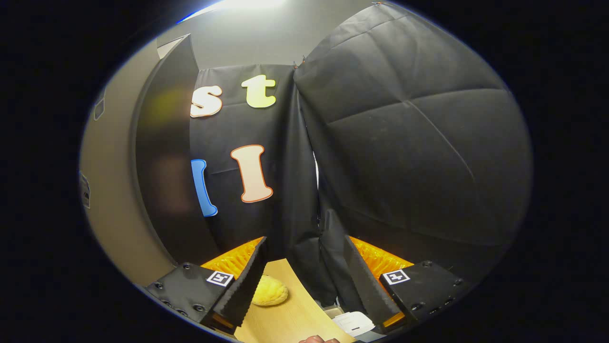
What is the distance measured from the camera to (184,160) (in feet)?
1.194

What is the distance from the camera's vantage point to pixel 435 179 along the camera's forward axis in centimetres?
24.4

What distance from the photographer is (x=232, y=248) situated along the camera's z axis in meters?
0.655

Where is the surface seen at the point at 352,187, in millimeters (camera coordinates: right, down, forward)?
(172, 51, 538)

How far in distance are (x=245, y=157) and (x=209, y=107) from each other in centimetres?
37.6

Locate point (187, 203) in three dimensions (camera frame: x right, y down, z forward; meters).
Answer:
(-0.346, 0.095, 0.344)

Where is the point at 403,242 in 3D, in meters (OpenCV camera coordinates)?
(0.294, 0.228, 0.348)

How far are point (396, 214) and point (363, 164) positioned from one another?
7.93 inches

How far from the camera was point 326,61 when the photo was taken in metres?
0.483

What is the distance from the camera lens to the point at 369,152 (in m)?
0.418

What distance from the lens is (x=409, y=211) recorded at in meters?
0.322

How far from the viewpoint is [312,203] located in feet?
2.651

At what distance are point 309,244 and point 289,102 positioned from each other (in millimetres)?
960

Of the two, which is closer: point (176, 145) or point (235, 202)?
point (176, 145)

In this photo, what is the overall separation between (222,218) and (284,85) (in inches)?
36.66

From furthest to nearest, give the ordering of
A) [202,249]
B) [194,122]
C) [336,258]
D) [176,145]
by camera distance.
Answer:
1. [336,258]
2. [194,122]
3. [202,249]
4. [176,145]

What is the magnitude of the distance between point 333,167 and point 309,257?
64.0 centimetres

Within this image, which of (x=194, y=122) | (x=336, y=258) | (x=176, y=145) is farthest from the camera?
(x=336, y=258)

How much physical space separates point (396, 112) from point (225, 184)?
73.8cm

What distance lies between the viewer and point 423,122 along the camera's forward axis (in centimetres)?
24.5

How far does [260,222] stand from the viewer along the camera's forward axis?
2.442ft

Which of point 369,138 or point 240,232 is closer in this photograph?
point 369,138
